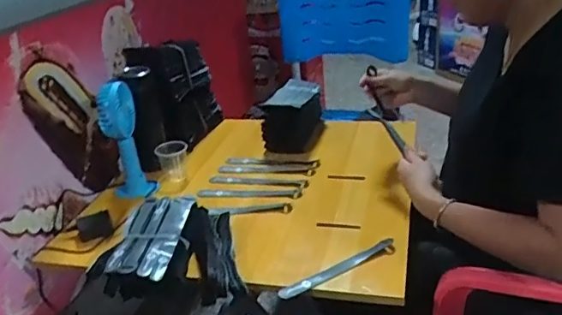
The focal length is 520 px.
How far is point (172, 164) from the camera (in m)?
1.035
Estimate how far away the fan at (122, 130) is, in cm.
99.4
